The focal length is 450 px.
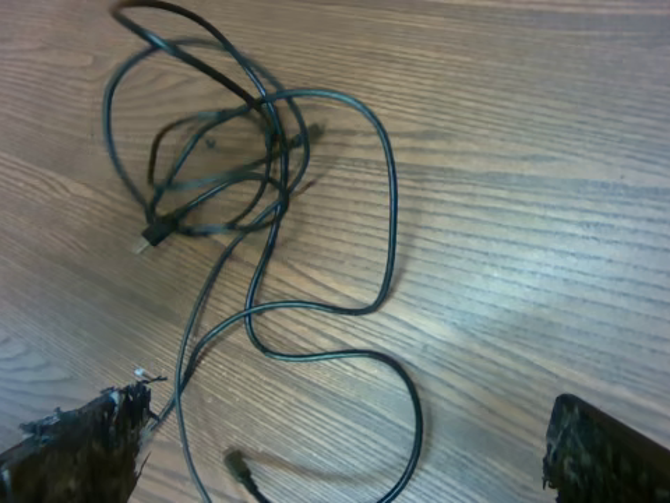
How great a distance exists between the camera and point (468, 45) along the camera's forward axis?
1.019 feet

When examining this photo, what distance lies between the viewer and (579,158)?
0.272m

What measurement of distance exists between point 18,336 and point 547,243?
470mm

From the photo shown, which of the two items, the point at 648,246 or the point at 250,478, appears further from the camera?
the point at 250,478

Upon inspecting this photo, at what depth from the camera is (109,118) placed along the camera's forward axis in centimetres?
43.7

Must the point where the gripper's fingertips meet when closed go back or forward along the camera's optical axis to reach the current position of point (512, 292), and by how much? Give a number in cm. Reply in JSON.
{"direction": "forward", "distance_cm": 18.1}

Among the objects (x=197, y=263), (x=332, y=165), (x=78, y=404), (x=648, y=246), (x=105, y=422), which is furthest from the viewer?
(x=78, y=404)

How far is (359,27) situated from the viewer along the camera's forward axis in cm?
34.6

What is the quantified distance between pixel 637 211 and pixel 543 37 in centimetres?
12.9

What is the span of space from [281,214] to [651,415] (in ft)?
0.873

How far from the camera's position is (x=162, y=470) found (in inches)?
13.96

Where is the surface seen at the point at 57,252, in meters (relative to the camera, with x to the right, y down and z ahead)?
(-0.262, 0.001, 0.437)

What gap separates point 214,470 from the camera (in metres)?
0.337

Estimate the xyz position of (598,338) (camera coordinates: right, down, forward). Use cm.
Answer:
(15.2, 5.0, 25.4)

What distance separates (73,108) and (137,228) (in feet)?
0.534

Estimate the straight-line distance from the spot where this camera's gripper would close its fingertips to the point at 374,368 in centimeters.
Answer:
21.3

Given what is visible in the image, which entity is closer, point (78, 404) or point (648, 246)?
point (648, 246)

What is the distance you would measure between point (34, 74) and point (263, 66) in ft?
0.954

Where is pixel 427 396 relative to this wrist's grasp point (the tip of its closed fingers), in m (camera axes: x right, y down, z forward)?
(0.056, 0.058, 0.191)

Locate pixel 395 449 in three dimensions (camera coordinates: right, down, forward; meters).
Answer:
(0.039, 0.127, 0.289)

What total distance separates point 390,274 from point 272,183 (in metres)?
0.120

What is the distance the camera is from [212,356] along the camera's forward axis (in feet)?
1.155

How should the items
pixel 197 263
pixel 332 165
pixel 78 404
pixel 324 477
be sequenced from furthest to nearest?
pixel 78 404, pixel 197 263, pixel 332 165, pixel 324 477

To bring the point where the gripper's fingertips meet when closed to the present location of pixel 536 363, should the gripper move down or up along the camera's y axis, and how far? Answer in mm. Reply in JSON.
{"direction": "down", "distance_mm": 33}

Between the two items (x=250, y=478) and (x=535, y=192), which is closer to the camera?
(x=535, y=192)

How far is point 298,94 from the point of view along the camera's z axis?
1.166 feet

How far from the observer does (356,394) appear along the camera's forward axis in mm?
304
